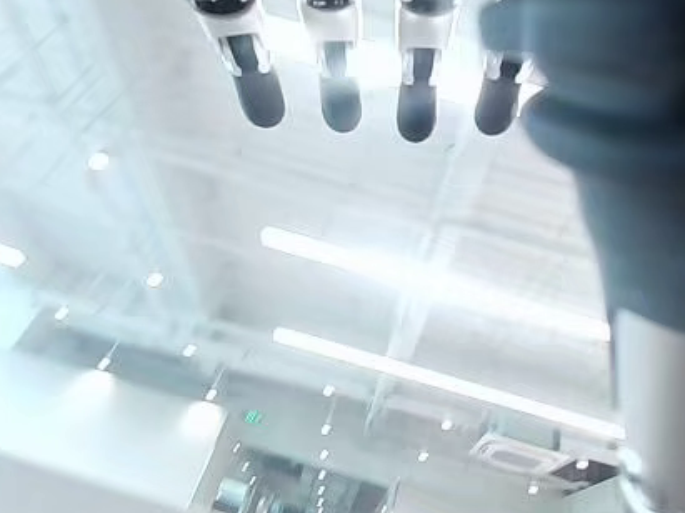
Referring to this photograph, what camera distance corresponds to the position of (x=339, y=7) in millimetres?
143

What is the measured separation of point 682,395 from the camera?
0.212 ft

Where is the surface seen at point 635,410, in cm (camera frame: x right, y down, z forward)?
(4.0, 2.1, 7.2)

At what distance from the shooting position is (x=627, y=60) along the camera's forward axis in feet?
0.16

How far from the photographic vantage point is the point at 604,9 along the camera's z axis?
0.05 meters

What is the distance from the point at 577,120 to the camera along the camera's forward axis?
5.7 centimetres

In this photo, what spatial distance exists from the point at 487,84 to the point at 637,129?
116mm

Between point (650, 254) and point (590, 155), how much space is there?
1.3cm

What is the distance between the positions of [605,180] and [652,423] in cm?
3.6

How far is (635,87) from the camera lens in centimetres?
5.1

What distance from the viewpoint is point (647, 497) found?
0.08 meters

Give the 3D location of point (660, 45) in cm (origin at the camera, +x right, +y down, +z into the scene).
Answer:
(3.0, -2.0, 4.8)

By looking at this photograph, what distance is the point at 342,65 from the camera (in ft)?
0.55

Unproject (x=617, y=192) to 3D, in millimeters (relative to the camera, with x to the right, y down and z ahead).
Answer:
(31, -7, 57)

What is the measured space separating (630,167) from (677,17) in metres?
0.01

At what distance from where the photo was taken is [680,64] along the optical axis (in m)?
0.05
